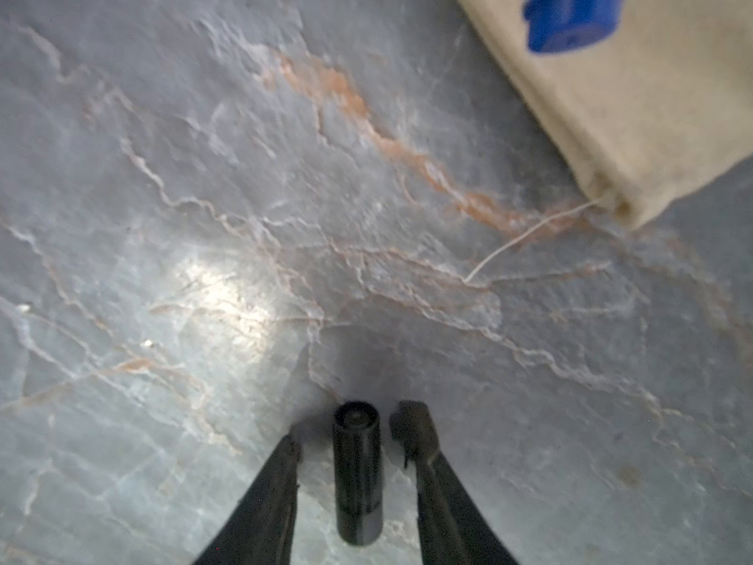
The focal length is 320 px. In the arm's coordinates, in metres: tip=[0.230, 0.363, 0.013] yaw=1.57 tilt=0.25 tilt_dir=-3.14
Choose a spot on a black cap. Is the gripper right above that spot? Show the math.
Black cap: pixel (357, 480)
Spot straight below the gripper: (352, 453)
Offset right in the image ≈ 0.002 m
Offset up in the image ≈ 0.001 m
Image right, in the arm's axes = (cos(yaw), sin(yaw)) = (cos(1.57), sin(1.57)) = (0.001, 1.000)
Image up, in the arm's axes = (-sin(yaw), cos(yaw)) = (-1.000, 0.001)
Move = offset right · image right + offset up · image up = 0.002 · (0.001, 1.000) + 0.001 · (-1.000, 0.001) = (-0.001, 0.002) m
Target = tip + move = (0.230, 0.363) + (-0.001, 0.002) = (0.229, 0.365) m
Length of the move = √((-0.001)² + 0.002²) = 0.002 m
Lined up (within 0.02 m)? 0.002 < 0.02, so yes
